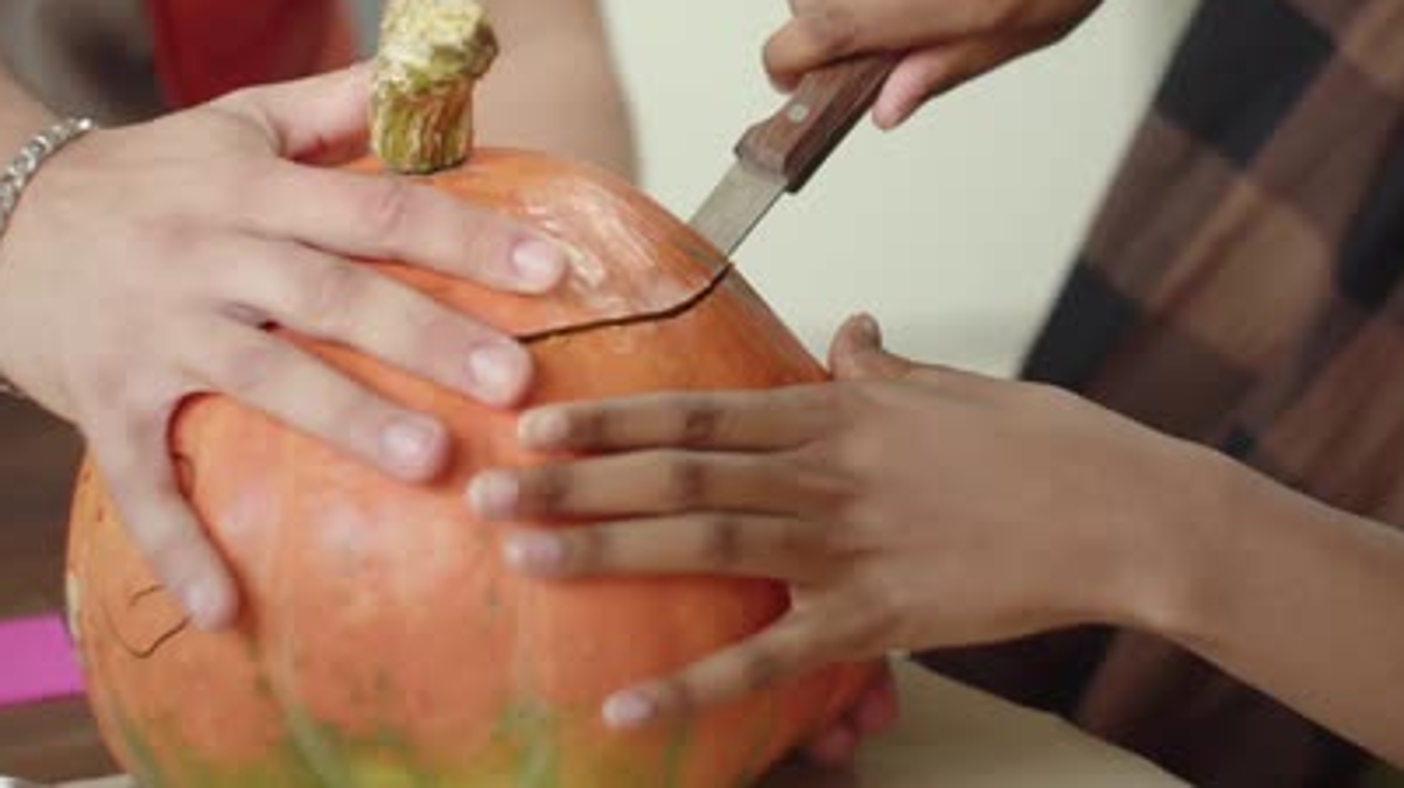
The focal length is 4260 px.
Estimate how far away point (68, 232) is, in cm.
104.9
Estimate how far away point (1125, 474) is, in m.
1.07
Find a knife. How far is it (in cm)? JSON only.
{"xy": [789, 148], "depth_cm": 109.6}
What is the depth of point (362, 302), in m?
1.00
